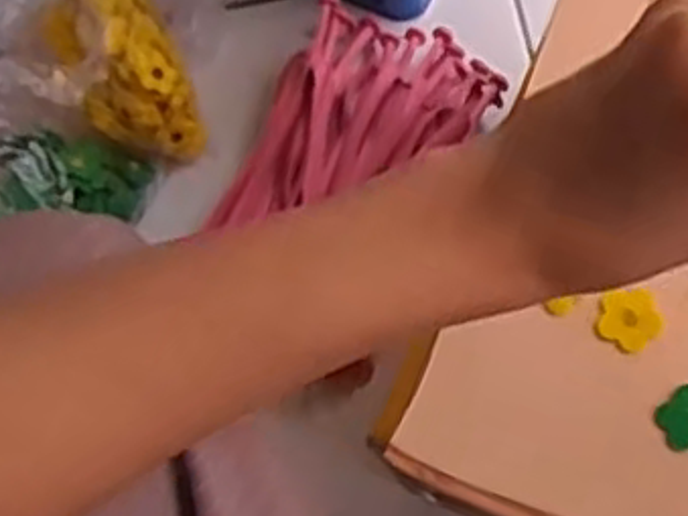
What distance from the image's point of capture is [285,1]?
2.469 feet

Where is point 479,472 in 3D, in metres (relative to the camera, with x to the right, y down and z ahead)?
(0.048, 0.077, 0.432)

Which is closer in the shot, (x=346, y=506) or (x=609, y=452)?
(x=609, y=452)

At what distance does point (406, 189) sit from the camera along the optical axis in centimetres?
31.1

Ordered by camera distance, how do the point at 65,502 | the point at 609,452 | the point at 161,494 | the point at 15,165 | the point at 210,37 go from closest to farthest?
the point at 65,502
the point at 161,494
the point at 609,452
the point at 15,165
the point at 210,37

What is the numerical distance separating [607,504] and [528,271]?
0.507 feet

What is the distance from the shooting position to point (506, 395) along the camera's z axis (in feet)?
1.436

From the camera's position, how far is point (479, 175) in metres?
0.308

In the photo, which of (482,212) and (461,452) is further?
(461,452)

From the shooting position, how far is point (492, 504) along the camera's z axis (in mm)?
430

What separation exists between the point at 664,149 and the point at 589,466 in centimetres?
18.5

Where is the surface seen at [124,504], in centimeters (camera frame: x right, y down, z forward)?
(-6.1, 6.9, 35.0)

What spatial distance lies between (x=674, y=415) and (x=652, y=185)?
174 mm

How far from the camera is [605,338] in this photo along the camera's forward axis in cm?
44.0

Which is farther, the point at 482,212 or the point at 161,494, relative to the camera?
the point at 161,494

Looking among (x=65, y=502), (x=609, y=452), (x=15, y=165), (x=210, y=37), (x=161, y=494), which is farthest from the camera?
(x=210, y=37)

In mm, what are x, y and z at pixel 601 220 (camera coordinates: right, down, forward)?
(62, -9, 289)

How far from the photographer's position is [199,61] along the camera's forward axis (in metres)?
0.746

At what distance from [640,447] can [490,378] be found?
0.059 m

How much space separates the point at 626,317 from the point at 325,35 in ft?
1.034

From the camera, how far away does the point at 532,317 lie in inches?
17.53

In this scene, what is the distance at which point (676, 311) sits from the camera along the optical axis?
43.9 cm

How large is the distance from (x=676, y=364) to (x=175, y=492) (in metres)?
0.187
